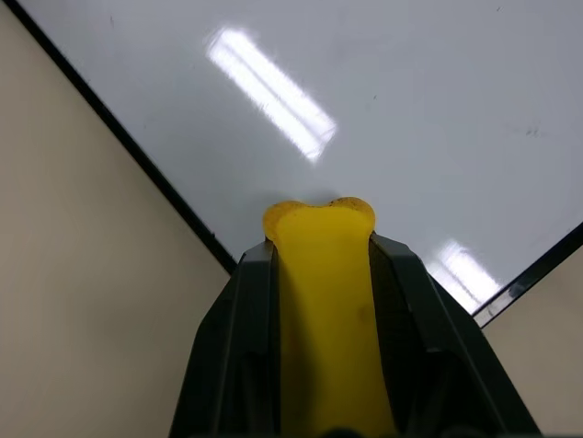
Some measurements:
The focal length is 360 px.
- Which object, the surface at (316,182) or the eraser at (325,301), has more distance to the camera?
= surface at (316,182)
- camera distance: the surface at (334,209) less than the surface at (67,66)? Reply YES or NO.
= YES
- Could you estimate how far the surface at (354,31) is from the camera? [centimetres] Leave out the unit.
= 11.8
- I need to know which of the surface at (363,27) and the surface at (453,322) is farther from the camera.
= surface at (363,27)
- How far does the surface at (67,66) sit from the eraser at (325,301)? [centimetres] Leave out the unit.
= 11.6
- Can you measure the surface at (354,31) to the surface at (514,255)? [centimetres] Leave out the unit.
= 8.6
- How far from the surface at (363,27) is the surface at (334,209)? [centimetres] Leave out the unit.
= 6.4
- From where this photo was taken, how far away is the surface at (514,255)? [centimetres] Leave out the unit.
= 10.6
